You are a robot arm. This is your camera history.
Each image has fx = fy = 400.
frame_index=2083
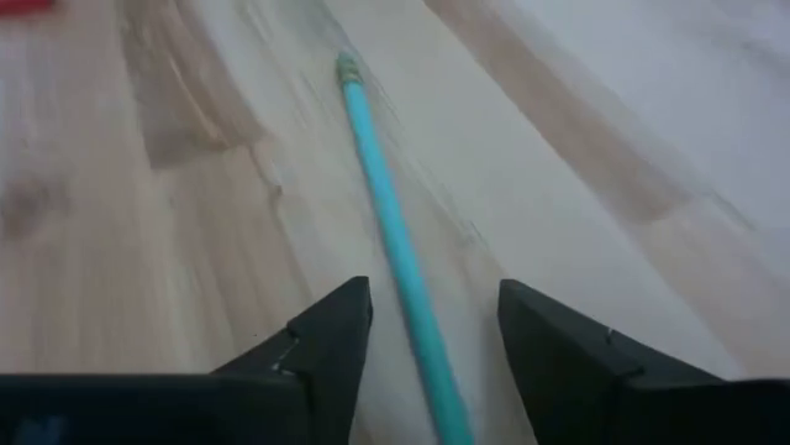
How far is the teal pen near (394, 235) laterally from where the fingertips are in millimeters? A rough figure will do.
left 11mm
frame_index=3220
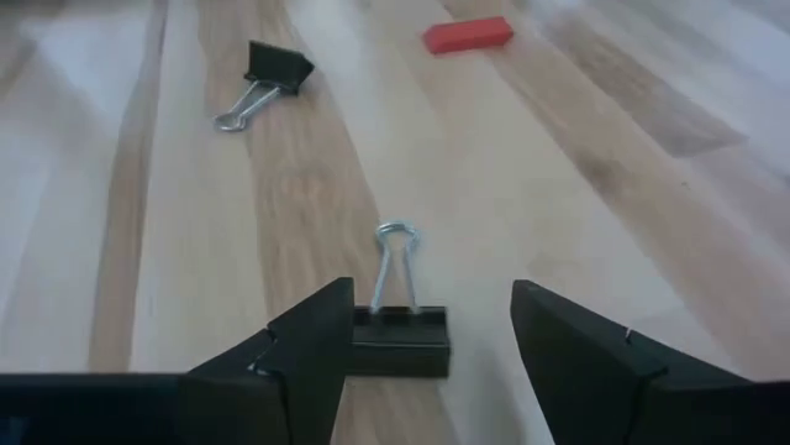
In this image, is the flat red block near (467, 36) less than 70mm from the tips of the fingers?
no
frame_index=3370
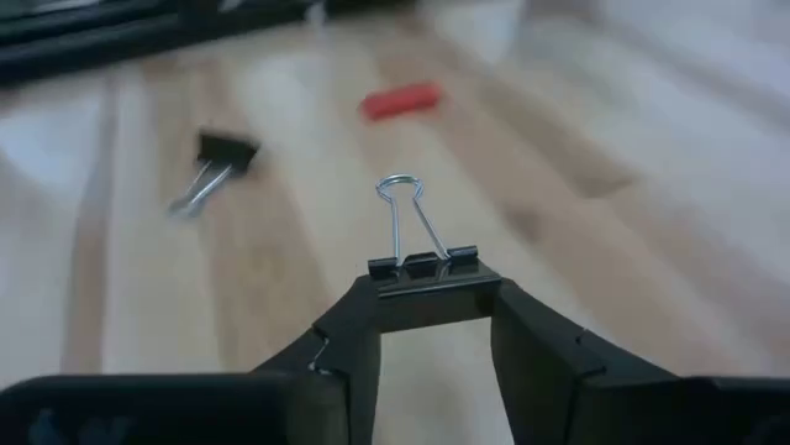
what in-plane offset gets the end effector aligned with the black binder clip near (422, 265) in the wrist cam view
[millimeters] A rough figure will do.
left 3mm and up 6mm
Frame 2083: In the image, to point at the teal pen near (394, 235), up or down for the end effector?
up
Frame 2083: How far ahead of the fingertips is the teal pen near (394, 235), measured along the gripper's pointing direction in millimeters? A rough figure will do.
8mm
